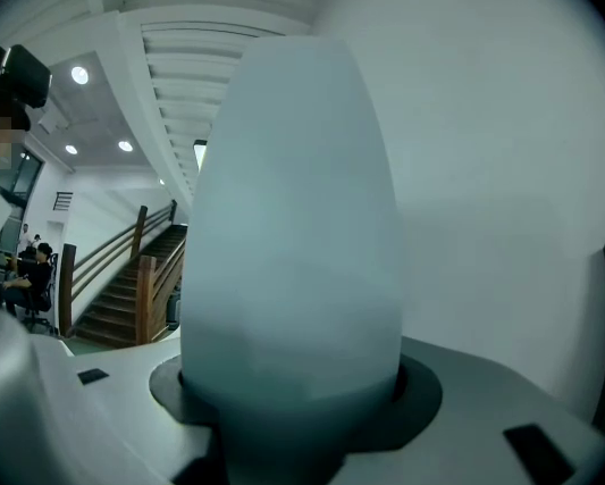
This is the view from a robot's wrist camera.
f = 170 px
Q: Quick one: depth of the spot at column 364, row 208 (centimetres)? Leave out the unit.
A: 7.6
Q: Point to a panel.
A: column 294, row 230
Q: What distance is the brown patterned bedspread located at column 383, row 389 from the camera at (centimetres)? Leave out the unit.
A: no brown patterned bedspread in view
